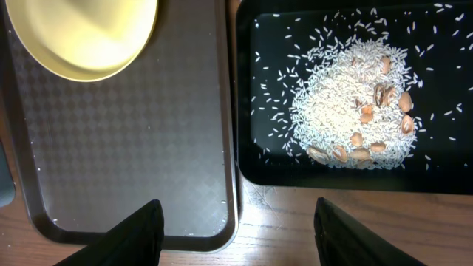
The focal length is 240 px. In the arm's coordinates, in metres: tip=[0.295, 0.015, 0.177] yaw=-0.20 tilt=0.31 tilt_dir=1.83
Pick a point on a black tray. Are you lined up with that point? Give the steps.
Black tray: at (444, 91)
Spot straight below the gripper: (258, 138)
Error right in the image ≈ 0.185 m
Error up in the image ≈ 0.053 m
Image right, in the arm's axes = (cos(yaw), sin(yaw)) = (cos(-0.20), sin(-0.20)) = (0.980, -0.199)
Image up, in the arm's axes = (-sin(yaw), cos(yaw)) = (0.199, 0.980)
Move = error right × image right + error up × image up = 0.185 × (0.980, -0.199) + 0.053 × (0.199, 0.980) = (0.192, 0.015) m
Target = tip + move = (0.295, 0.015) + (0.192, 0.015) = (0.487, 0.030) m
Distance to move = √(0.192² + 0.015²) = 0.193 m
Lined up (within 0.02 m)? 0.193 ≥ 0.02, so no
